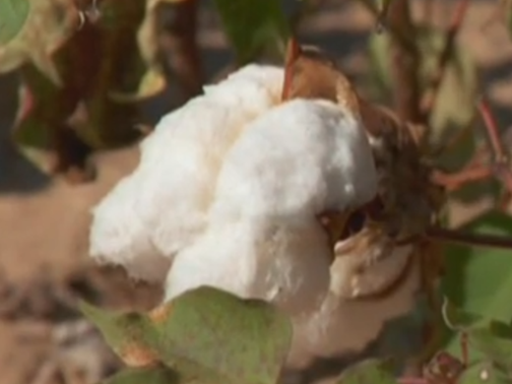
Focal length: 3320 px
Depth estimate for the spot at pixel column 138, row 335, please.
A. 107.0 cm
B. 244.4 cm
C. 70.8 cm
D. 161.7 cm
C.
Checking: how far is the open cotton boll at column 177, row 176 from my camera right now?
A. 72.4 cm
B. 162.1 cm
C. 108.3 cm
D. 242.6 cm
A.
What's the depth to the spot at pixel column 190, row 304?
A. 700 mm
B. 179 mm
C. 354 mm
A.
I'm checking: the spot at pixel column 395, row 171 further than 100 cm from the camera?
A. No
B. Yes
A.
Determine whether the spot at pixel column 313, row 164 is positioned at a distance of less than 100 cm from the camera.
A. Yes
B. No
A.
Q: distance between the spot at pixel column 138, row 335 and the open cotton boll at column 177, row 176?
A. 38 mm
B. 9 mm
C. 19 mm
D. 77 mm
A.
